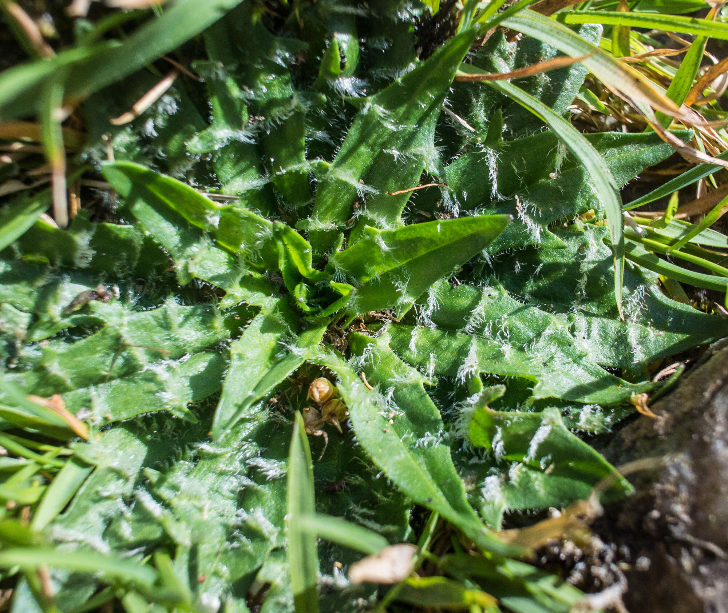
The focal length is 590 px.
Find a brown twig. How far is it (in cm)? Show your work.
Pixel: (147, 99)
Edge pixels: (113, 124), (179, 71)
Apparent size = √((179 - 113)² + (124 - 71)²) = 85 px
Actual size ≈ 1.5 cm
Distance = focal length · actual size / apparent size = 590 · 1.5 / 85 = 10.4 cm
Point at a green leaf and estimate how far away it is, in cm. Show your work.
Pixel: (511, 361)
Edge pixels: (391, 337), (649, 387)
Apparent size = √((649 - 391)² + (387 - 337)²) = 263 px
Actual size ≈ 5.1 cm
Distance = focal length · actual size / apparent size = 590 · 5.1 / 263 = 11.4 cm
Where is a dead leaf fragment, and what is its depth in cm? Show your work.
Pixel: (384, 565)
Edge pixels: (348, 578), (416, 552)
Apparent size = √((416 - 348)² + (578 - 552)²) = 73 px
Actual size ≈ 1.0 cm
Distance = focal length · actual size / apparent size = 590 · 1.0 / 73 = 8.1 cm
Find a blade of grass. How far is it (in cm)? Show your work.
Pixel: (592, 170)
Edge pixels: (503, 82), (621, 314)
Apparent size = √((621 - 503)² + (314 - 82)²) = 260 px
Actual size ≈ 5.0 cm
Distance = focal length · actual size / apparent size = 590 · 5.0 / 260 = 11.3 cm
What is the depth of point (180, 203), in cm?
10.4
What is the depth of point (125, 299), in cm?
11.4
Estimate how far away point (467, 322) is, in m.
0.120
